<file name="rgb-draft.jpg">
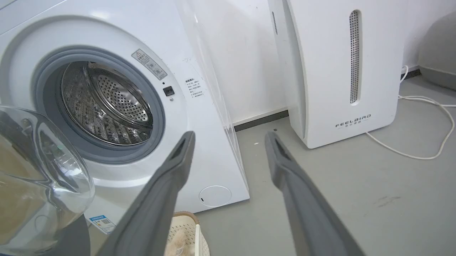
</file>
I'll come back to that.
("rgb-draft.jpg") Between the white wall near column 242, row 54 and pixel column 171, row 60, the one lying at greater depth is the white wall near column 242, row 54.
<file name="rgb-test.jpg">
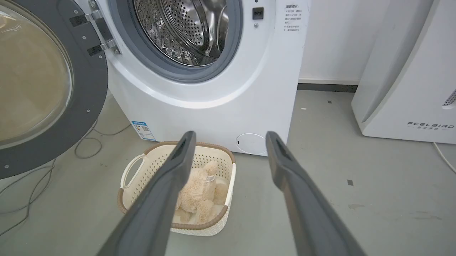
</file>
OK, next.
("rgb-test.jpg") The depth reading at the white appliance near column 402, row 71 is 48.5 cm.
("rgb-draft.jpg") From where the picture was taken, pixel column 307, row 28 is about 50.9 cm away.
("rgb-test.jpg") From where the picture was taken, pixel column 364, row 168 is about 59.5 cm away.
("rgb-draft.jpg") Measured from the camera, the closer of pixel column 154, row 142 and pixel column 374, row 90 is pixel column 154, row 142.
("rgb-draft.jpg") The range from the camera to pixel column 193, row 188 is 60.2 cm.
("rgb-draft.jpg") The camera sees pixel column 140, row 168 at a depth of 56.6 cm.
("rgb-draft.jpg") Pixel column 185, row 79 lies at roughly 41.7 cm from the camera.
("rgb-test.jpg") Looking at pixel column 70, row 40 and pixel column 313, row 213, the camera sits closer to pixel column 313, row 213.
